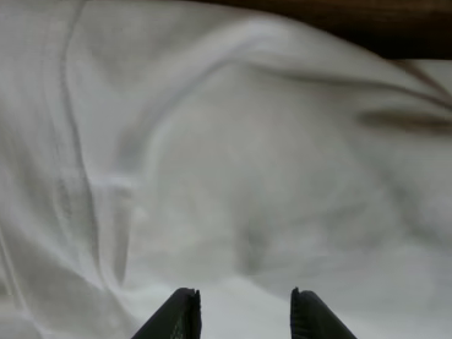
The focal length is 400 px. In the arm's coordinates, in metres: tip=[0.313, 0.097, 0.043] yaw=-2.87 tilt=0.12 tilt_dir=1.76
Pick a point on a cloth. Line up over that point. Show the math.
Cloth: pixel (233, 160)
Where the gripper would land: (246, 194)
Gap right in the image ≈ -0.004 m
Gap up in the image ≈ 0.012 m
Image right, in the arm's axes = (cos(yaw), sin(yaw)) = (cos(-2.87), sin(-2.87)) = (-0.963, -0.268)
Image up, in the arm's axes = (-sin(yaw), cos(yaw)) = (0.268, -0.963)
Move = gap right × image right + gap up × image up = -0.004 × (-0.963, -0.268) + 0.012 × (0.268, -0.963) = (0.007, -0.010) m
New position = tip + move = (0.313, 0.097) + (0.007, -0.010) = (0.320, 0.087) m
Length of the move = √(0.007² + (-0.010)²) = 0.012 m
Lined up before the move (within 0.02 m)? 0.012 < 0.02, so yes
